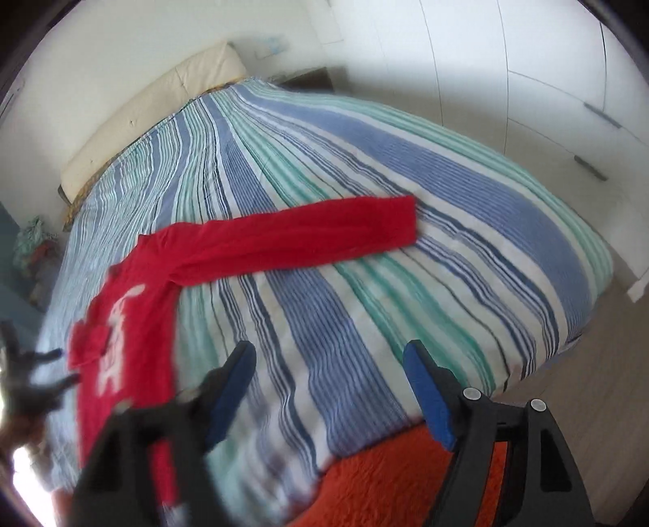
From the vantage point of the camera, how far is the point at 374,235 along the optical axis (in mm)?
242

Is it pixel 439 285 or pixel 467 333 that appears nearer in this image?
pixel 467 333

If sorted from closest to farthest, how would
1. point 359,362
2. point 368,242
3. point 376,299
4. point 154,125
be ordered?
point 359,362
point 376,299
point 368,242
point 154,125

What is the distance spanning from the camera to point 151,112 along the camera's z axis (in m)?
1.00

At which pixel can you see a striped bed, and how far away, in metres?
(365, 170), 0.304 metres

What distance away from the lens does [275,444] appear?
0.503 ft

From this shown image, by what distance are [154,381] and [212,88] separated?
164.4 cm

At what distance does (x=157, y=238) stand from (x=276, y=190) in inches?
10.59

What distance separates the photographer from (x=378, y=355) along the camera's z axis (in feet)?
0.55

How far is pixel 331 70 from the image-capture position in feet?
4.65

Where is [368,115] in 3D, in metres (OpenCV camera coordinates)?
(0.063, -0.273, 0.352)

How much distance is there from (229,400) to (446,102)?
125.8 centimetres

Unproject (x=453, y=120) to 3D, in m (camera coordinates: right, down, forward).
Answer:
(0.560, -0.724, 0.874)

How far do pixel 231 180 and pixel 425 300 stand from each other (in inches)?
16.60

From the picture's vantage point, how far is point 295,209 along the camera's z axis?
0.987ft

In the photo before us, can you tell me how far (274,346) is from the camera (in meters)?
0.21

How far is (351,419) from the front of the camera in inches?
5.61

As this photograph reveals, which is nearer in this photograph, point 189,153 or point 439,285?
point 439,285
